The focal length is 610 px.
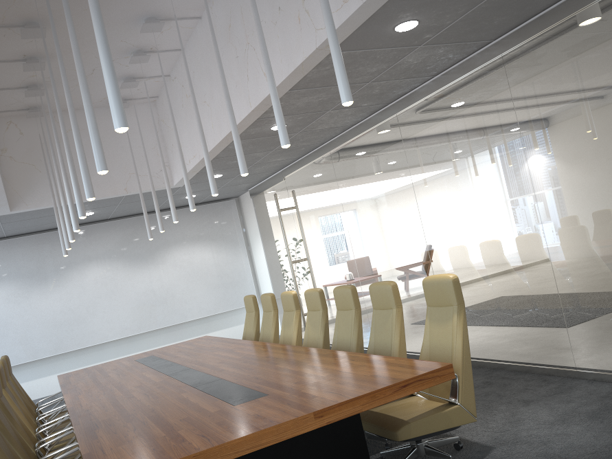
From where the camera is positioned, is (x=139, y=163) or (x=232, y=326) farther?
(x=232, y=326)

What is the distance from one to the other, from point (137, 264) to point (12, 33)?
6839mm

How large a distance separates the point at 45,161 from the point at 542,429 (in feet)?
26.2

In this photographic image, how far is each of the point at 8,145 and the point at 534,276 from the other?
799 cm

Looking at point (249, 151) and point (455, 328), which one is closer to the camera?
point (455, 328)

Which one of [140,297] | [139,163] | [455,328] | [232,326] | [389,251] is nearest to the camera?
[455,328]

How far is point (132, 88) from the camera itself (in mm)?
9694

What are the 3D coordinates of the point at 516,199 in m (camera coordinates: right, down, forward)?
(2.21, -0.31, 6.39)

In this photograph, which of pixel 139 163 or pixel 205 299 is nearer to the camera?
pixel 139 163

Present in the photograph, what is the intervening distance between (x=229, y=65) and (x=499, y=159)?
322 cm

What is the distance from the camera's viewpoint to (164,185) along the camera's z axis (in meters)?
10.5

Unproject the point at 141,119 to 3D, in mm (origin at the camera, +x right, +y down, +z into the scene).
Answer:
(-2822, -1882, 10505)

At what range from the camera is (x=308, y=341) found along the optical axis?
7.27m

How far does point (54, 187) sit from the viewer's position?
8.56m

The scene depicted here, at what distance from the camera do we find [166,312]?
13186 millimetres

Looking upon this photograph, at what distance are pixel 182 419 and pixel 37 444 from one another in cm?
228

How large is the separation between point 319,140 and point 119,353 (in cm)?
671

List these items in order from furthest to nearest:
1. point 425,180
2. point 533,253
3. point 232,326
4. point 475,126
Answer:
point 232,326 > point 425,180 > point 475,126 > point 533,253

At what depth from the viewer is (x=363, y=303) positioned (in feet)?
32.1

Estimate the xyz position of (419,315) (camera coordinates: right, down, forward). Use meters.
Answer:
(1.57, 1.18, 8.41)

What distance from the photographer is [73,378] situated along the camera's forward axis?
26.4ft

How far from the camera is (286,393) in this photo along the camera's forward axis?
4241 millimetres

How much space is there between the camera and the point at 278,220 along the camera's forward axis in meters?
12.3
